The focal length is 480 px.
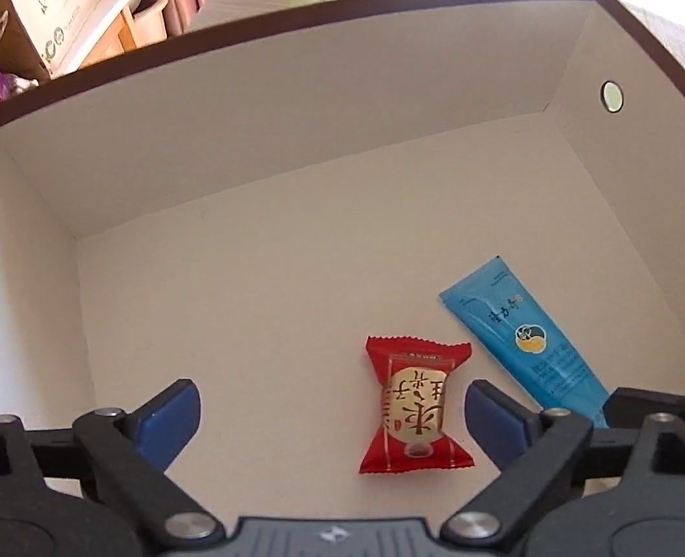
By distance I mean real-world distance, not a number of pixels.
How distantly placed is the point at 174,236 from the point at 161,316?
0.162 feet

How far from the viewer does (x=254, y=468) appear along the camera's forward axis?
8.50 inches

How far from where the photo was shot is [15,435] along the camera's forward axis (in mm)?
77

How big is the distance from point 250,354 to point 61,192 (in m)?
0.134

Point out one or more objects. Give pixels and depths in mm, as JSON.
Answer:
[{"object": "red candy packet", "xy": [415, 409], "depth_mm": 206}, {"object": "white-lined box", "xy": [276, 115], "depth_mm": 242}, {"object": "blue hand cream tube", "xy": [524, 340], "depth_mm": 239}]

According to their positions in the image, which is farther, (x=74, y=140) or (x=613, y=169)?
(x=613, y=169)

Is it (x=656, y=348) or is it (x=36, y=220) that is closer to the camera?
(x=36, y=220)

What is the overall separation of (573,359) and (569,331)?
0.025 metres

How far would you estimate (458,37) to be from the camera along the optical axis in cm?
23.1

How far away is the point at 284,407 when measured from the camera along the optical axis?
0.756ft

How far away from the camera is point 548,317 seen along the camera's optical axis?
0.806 feet

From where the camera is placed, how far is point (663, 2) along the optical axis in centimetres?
101.3

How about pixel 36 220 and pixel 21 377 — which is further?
pixel 36 220

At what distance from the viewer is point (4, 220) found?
0.174 m

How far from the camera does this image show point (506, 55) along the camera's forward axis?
0.254 metres

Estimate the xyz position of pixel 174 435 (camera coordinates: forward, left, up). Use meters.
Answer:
(0.118, 0.044, -0.042)

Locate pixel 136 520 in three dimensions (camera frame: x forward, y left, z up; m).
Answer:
(0.063, 0.032, -0.038)

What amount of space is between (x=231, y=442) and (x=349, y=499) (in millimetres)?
63
